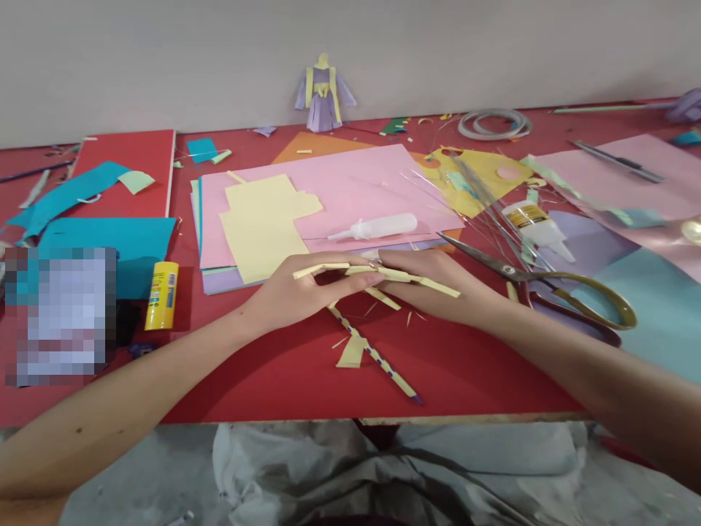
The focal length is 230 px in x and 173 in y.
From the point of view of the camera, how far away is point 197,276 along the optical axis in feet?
0.797

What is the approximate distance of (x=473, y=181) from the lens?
367 mm

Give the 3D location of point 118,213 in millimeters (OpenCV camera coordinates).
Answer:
(-315, -90, 250)

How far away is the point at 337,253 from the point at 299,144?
0.310 metres

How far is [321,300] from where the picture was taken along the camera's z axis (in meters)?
0.181

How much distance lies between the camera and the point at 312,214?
29.7cm

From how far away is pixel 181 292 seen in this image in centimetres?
23.1

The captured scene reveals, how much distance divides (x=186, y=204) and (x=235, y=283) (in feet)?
0.600

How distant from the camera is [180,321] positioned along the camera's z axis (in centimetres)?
21.8

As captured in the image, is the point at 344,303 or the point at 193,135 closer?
the point at 344,303

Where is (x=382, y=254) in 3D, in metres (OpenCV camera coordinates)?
(0.026, -0.011, 0.214)

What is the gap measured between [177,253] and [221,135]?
0.986 feet

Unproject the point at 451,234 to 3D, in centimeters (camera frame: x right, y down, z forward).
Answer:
(11.9, -4.6, 31.8)

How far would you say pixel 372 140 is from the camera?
389mm

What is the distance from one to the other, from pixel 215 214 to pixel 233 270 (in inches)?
4.53

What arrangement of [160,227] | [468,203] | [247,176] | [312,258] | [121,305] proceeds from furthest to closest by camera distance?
1. [468,203]
2. [247,176]
3. [160,227]
4. [121,305]
5. [312,258]

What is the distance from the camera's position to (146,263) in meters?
0.233

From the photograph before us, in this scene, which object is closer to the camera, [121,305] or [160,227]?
[121,305]

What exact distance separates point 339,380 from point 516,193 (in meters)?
0.383

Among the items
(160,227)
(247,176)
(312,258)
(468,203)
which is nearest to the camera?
(312,258)

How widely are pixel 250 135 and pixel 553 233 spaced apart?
466mm

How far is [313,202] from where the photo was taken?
12.00 inches

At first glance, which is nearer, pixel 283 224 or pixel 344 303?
pixel 344 303
